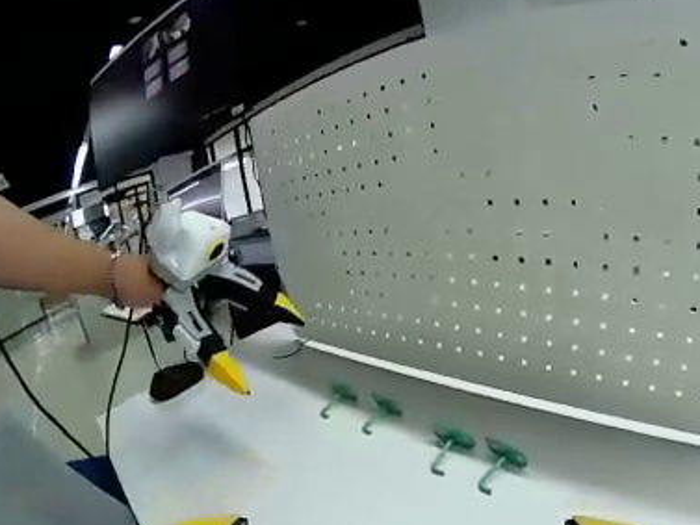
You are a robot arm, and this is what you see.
### What's the distance to the green hooks seen at <450, 442> from the camera position in cm? Digits only.
31.8

### How far does the spot at <413, 67> lie from the point of view of this shot in cm? Digits only.
34.8

